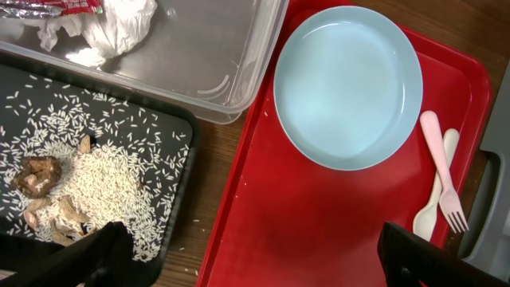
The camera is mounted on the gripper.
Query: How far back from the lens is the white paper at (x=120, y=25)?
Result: The camera is 24.6 cm from the white paper at (x=120, y=25).
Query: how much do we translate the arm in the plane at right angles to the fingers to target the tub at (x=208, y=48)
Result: The move is 5.2 cm left and 4.2 cm up.
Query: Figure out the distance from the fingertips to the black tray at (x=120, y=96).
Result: About 23.6 cm.
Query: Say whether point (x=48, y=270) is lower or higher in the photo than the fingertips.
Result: Point (x=48, y=270) is lower in the photo.
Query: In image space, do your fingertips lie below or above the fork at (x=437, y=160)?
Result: In the 2D image, the fingertips are below the fork at (x=437, y=160).
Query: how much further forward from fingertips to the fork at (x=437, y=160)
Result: 21.5 cm in the pointing direction.
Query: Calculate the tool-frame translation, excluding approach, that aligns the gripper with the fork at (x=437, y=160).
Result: To line the gripper up with the fork at (x=437, y=160) in its own frame, it should move 23.3 cm right and 9.1 cm down.
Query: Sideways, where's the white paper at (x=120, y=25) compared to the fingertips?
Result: For the white paper at (x=120, y=25): 13.0 cm left.
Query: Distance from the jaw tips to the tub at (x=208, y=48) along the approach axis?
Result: It's 22.7 cm.
